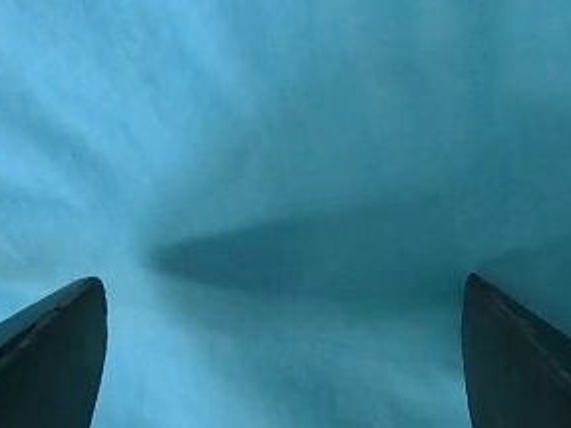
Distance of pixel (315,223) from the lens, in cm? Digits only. 14.5
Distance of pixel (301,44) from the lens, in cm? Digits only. 13.3
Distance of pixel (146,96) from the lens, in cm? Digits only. 14.6
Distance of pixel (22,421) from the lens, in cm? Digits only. 10.9
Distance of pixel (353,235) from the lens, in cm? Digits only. 14.4
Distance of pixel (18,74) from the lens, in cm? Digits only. 15.3
